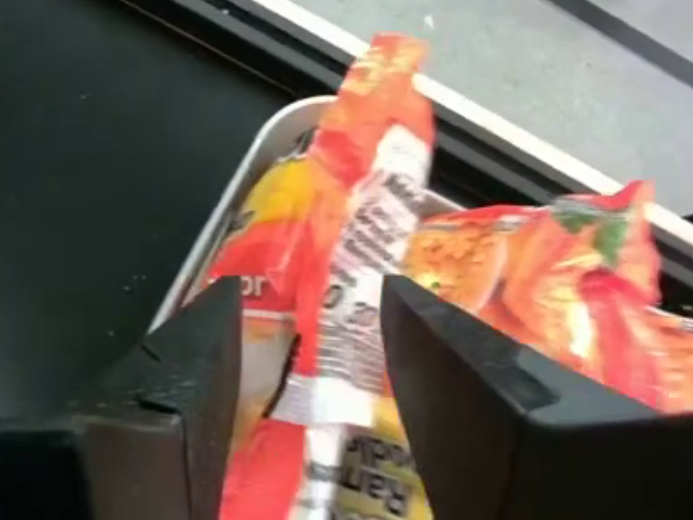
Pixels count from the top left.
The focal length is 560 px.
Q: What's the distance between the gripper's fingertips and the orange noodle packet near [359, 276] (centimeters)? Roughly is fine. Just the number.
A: 1
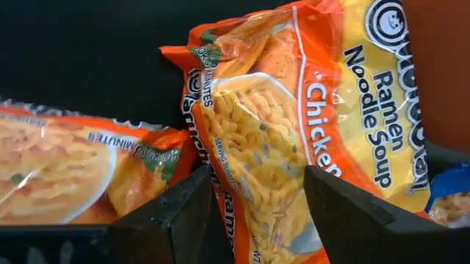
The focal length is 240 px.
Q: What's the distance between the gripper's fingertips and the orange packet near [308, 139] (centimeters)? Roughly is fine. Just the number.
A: 3
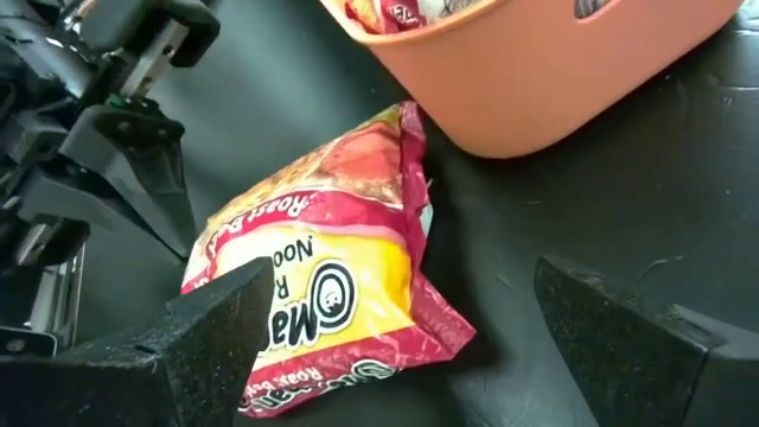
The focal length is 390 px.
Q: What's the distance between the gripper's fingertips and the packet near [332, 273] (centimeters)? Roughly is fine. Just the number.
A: 3
